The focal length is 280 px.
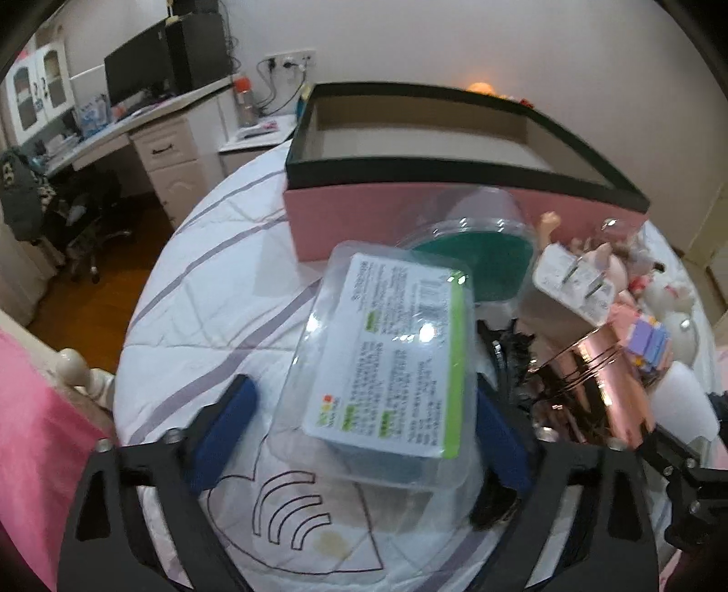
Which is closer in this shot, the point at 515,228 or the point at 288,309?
the point at 515,228

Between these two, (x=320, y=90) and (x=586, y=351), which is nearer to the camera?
(x=586, y=351)

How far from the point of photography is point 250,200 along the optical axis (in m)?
0.196

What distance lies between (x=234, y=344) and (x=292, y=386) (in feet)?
0.174

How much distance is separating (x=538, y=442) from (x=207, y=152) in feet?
3.997

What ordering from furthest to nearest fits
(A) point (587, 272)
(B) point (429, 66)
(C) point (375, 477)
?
1. (B) point (429, 66)
2. (A) point (587, 272)
3. (C) point (375, 477)

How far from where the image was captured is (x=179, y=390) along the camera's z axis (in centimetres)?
10.6

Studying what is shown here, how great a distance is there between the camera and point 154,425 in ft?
0.312

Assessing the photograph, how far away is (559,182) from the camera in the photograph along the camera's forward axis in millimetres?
124

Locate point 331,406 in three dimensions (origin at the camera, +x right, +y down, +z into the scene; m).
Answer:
(-0.007, 0.031, 0.078)

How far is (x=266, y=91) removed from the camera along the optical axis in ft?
3.404

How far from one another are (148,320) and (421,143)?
0.936ft

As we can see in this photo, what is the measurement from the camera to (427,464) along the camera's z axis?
0.066 metres

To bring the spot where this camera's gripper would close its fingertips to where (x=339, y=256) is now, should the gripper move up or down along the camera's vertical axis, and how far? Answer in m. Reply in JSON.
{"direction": "up", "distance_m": 0.053}

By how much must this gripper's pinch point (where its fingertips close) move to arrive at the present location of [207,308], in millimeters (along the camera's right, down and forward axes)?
(-79, -30, 3)

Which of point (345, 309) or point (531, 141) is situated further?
point (531, 141)

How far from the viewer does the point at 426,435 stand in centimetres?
7.0

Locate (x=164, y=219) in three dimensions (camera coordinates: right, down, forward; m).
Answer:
(-1.192, -0.492, 1.384)

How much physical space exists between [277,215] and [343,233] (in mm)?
63

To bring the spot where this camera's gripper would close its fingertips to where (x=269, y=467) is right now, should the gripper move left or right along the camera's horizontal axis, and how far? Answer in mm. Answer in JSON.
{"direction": "left", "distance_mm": 33}

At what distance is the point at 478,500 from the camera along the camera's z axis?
0.252 feet

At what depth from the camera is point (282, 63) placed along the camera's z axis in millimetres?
921

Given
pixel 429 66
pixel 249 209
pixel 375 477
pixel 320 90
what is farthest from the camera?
pixel 429 66

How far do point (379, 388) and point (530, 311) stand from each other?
0.272 ft

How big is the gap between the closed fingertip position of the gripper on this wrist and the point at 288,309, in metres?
0.045

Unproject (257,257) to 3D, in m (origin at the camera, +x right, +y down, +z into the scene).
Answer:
(-0.058, -0.024, 0.156)

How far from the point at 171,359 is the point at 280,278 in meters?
0.073
